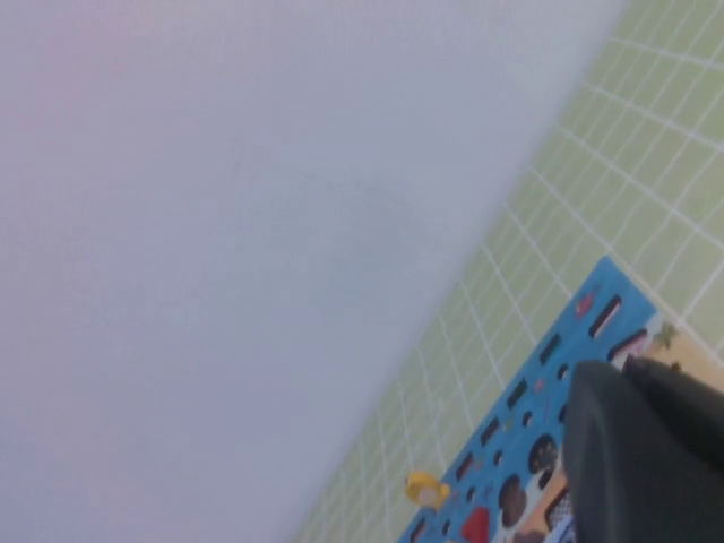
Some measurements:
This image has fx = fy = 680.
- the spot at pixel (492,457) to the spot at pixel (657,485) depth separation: 44.4 centimeters.
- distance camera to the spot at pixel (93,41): 62.5 centimeters.
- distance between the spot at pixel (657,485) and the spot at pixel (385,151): 63.0 centimeters.
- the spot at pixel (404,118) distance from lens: 67.9 centimeters.
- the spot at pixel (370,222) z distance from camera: 70.9 centimeters.
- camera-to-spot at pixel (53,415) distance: 74.7 centimeters.
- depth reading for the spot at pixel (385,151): 68.7 centimeters.
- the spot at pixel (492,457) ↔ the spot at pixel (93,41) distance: 50.1 centimeters.
